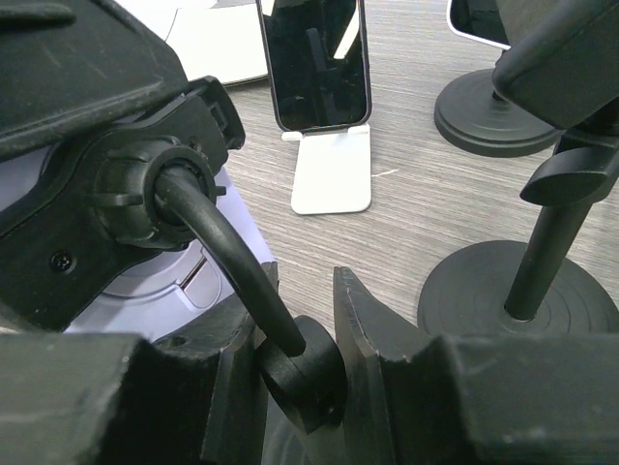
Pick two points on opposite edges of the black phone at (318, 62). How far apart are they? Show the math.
True span ~ 7.4 cm
Endpoints: (268, 67), (367, 58)
Span in pixels = sqrt((367 - 268)**2 + (67 - 58)**2) = 99 px
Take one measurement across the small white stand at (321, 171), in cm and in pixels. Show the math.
True span ~ 6.5 cm
Endpoints: (295, 174), (369, 167)
Span in pixels = sqrt((369 - 295)**2 + (174 - 167)**2) = 74 px
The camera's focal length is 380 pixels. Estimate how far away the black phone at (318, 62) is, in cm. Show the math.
Depth = focal length * true span / span in pixels = 380 * 7.4 / 99 = 28.4 cm
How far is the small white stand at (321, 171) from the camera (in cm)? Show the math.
Depth = focal length * true span / span in pixels = 380 * 6.5 / 74 = 33.4 cm
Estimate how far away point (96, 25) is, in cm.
9.2
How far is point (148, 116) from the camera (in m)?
0.104
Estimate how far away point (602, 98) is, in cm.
8.3
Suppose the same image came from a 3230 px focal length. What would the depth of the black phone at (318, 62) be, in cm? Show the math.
Depth = focal length * true span / span in pixels = 3230 * 7.4 / 99 = 241.4 cm
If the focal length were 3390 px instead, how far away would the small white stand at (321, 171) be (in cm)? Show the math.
Depth = focal length * true span / span in pixels = 3390 * 6.5 / 74 = 297.8 cm
